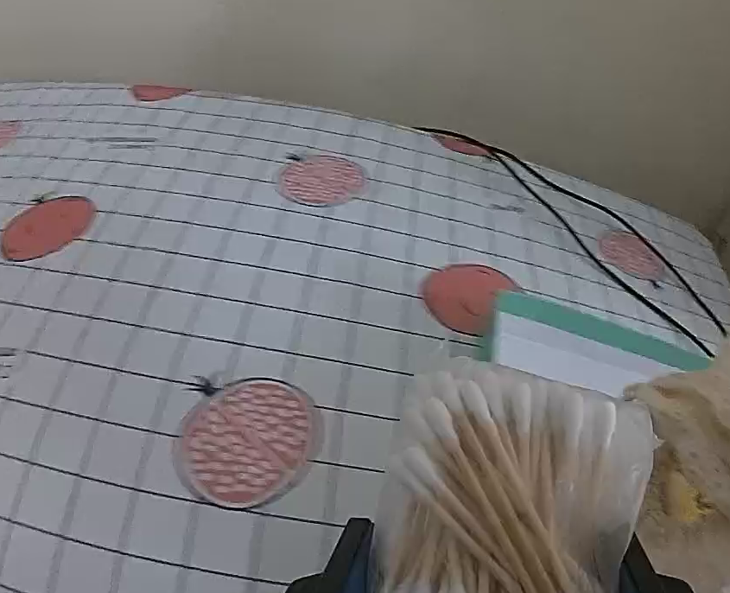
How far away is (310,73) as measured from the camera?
525 millimetres

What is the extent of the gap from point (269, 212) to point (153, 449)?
0.587ft

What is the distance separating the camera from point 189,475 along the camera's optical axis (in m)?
0.217

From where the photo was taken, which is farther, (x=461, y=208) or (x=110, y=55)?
(x=110, y=55)

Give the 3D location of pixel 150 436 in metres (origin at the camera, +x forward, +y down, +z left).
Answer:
(0.226, 0.059, 0.101)

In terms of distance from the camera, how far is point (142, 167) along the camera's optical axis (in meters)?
0.368

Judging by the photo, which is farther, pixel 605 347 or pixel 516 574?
pixel 605 347

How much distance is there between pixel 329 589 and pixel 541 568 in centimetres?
4.2

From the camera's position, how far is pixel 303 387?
25.9 cm

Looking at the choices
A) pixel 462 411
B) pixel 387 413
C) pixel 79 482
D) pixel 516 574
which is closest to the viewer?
pixel 516 574

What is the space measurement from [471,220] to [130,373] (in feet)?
0.837

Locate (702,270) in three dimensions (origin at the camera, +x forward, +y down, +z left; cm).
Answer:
(42.1, -3.5, -30.7)

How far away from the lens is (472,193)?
0.412 metres

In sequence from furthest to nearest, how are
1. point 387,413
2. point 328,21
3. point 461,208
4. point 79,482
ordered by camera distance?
point 328,21, point 461,208, point 387,413, point 79,482

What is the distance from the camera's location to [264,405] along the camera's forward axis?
0.813ft

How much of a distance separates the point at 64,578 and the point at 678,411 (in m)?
0.242

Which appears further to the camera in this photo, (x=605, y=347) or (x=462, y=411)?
(x=605, y=347)

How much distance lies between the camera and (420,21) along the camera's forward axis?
473 millimetres

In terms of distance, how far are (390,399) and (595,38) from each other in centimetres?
41.9

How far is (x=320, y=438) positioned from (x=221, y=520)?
61 mm

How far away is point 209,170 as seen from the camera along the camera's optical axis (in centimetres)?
37.4

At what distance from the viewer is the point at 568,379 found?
0.287 m

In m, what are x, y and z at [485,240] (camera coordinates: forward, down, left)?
(0.372, -0.041, -0.085)
